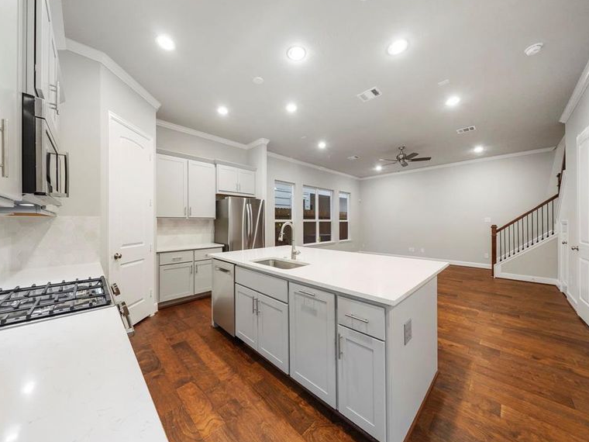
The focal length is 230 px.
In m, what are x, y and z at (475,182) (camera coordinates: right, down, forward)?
(4.73, -1.01, 6.08)

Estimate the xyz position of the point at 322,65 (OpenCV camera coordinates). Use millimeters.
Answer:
(296, -1647, 2418)

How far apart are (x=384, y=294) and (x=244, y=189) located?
3726mm

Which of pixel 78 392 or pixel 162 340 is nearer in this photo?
pixel 78 392

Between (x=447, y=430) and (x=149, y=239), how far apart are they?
11.0ft

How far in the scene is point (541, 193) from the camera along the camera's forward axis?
17.5ft

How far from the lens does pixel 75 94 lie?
2099 mm

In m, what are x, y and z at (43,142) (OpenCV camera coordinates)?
(-0.81, -0.25, 0.72)

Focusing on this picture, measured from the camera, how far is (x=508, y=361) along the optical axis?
6.98 ft

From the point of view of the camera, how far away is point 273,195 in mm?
5360

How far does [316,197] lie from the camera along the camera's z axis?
6.82 metres

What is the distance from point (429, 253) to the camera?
6810 mm

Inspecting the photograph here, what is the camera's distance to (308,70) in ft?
8.19

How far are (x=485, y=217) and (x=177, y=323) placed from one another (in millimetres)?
7213

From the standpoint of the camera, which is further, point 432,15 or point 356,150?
point 356,150

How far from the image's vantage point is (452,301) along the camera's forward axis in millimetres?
3658

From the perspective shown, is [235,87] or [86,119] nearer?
[86,119]

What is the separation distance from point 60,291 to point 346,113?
3689mm

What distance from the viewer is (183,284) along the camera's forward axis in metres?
3.46

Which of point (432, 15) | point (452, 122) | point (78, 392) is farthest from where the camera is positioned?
point (452, 122)

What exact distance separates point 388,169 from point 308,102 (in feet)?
15.3

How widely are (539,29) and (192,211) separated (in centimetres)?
444

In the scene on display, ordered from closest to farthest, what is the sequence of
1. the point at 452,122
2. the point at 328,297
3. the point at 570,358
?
the point at 328,297, the point at 570,358, the point at 452,122
